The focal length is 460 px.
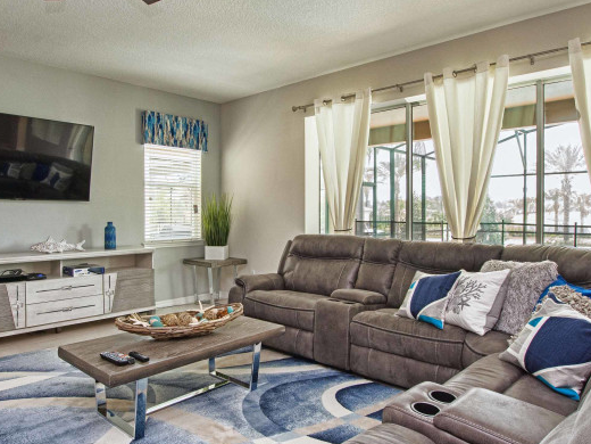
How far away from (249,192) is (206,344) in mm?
3605

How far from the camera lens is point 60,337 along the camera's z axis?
160 inches

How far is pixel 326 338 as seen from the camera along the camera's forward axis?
11.1 feet

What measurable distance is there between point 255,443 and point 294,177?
141 inches

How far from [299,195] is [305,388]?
2778 millimetres

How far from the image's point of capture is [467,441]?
4.58ft

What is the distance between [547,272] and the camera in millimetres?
2825

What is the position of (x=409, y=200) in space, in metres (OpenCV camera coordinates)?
(1.12, -0.21, 4.83)

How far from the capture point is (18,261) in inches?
149

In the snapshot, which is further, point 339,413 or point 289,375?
point 289,375

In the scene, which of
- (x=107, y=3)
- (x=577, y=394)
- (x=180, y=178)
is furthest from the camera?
(x=180, y=178)

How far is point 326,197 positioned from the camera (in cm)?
526

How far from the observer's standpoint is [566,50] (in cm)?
377

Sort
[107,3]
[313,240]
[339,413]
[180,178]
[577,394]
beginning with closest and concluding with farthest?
[577,394], [339,413], [107,3], [313,240], [180,178]

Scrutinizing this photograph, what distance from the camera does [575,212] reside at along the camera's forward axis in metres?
4.00

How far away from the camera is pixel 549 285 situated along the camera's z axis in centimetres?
280

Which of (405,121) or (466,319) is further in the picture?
(405,121)

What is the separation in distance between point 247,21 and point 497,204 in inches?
105

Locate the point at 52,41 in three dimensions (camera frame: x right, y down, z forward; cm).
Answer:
(-212, -157, 386)

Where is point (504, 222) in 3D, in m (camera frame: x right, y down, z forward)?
(1.81, 0.01, 4.32)

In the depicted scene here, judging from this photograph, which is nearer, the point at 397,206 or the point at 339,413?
the point at 339,413

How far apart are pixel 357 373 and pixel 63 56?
12.7 feet

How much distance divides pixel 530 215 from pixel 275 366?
2520mm
